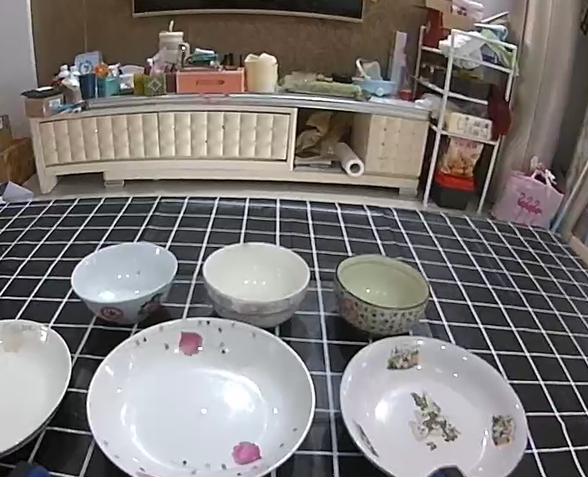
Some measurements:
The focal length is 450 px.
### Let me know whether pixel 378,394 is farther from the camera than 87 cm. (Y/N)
N

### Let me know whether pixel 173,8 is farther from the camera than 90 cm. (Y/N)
Y

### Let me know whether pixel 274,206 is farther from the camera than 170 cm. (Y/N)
N

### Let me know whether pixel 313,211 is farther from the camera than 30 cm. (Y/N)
Y

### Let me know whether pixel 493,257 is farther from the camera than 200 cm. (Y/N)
N

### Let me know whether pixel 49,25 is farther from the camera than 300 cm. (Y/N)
N

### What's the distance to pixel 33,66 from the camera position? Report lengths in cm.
Maybe 186.2 cm.

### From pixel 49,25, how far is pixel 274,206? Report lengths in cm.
189.2 cm

